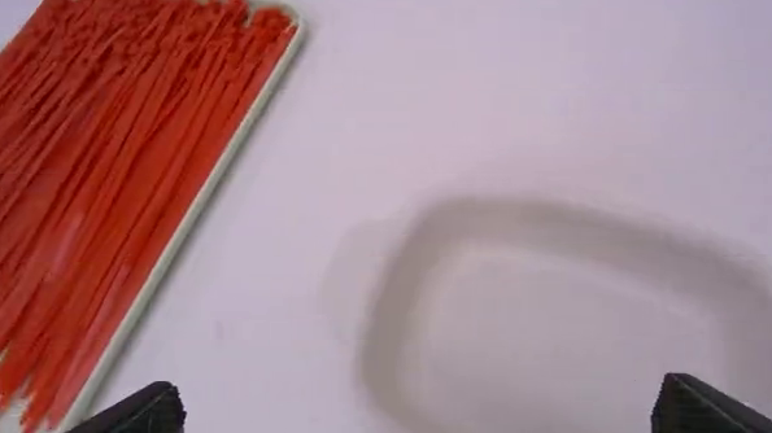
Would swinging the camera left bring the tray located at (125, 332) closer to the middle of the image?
yes
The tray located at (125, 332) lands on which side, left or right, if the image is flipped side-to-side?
right
